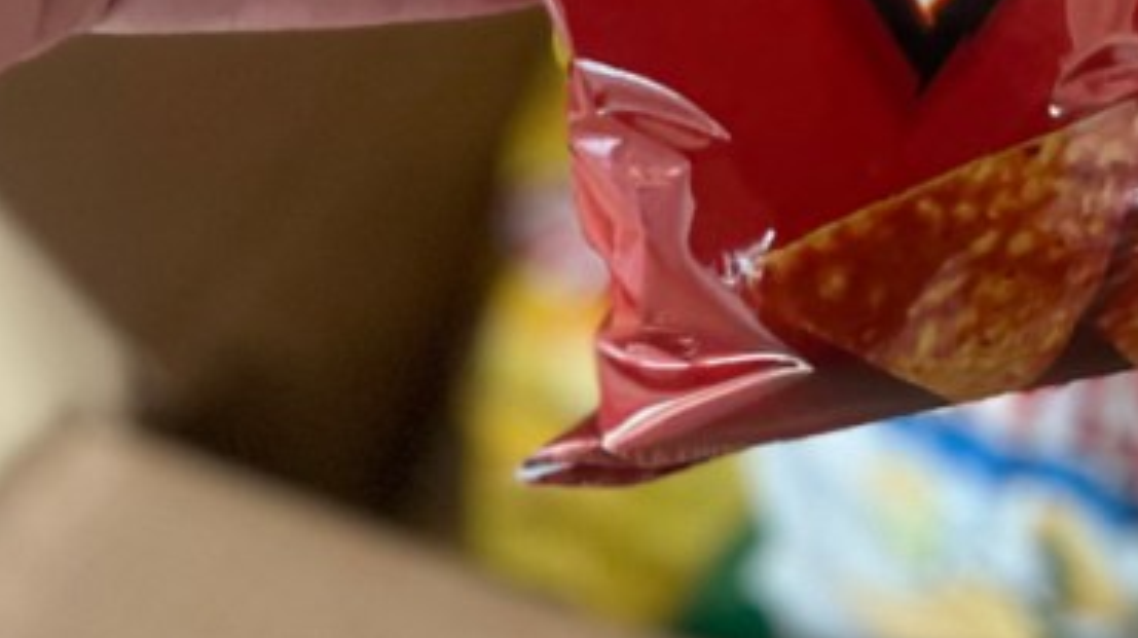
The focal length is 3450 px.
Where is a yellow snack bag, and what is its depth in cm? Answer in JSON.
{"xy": [547, 396], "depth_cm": 73.9}
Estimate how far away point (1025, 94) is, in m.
0.51
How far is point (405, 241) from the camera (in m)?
0.78
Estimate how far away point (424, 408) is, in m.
0.80
